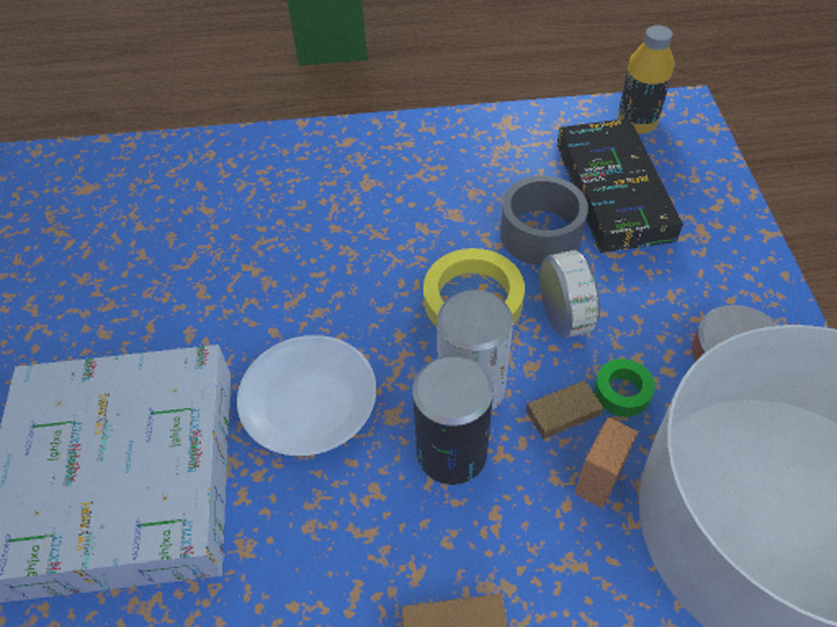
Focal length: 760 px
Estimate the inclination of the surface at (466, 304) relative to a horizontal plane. 0 degrees.
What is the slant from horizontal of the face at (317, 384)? 0 degrees.
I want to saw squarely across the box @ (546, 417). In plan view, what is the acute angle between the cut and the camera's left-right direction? 69 degrees.
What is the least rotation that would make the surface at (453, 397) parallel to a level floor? 0 degrees.
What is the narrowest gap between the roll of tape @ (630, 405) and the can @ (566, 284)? 35mm.
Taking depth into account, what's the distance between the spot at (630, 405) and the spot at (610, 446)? 94mm.
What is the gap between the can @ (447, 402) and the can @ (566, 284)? 128mm.
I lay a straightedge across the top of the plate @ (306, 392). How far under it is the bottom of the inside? 14mm.
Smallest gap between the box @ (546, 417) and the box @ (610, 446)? 33mm.
